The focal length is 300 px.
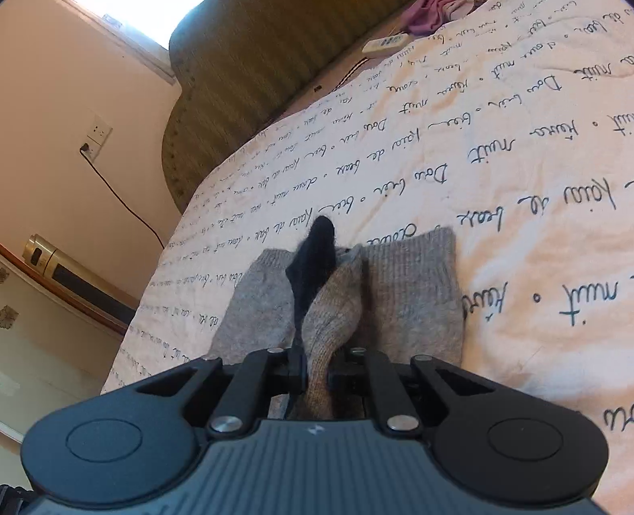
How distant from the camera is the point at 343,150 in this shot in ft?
1.268

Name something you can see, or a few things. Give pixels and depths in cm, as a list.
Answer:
- bed (520,197): 16.2 cm
- ribbed headboard (238,77): 95.0 cm
- white remote (385,43): 65.9 cm

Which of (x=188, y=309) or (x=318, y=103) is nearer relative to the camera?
(x=188, y=309)

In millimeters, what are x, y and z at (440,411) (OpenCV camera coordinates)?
(31, 38, 64)

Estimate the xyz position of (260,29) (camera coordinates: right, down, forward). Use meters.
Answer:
(-0.212, -0.860, 0.876)

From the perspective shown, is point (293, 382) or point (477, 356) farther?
point (477, 356)

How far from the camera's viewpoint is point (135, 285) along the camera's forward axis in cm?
111.0

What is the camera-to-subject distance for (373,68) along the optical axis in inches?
20.32

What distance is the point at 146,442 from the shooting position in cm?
4.5

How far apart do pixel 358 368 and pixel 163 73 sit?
1.256 meters

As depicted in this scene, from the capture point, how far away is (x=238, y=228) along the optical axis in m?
0.496

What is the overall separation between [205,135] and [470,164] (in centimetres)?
104.7

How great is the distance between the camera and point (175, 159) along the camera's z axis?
102.6 cm

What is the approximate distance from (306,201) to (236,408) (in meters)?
0.332

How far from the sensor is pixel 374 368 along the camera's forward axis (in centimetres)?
8.1

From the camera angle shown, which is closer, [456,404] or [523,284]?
[456,404]

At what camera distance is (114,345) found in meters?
1.260

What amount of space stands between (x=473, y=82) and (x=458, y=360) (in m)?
0.301
